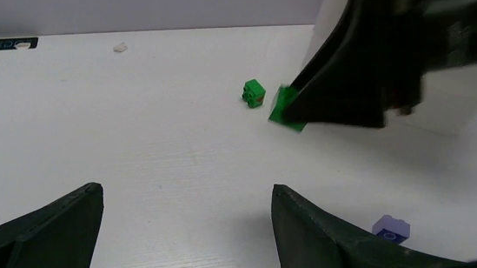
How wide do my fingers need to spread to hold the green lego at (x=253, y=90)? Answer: 3.7 centimetres
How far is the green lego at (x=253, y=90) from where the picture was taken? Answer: 53.9 centimetres
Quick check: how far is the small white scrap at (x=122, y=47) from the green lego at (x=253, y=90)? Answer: 26.7 centimetres
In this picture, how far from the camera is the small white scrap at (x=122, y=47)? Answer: 63.4 centimetres
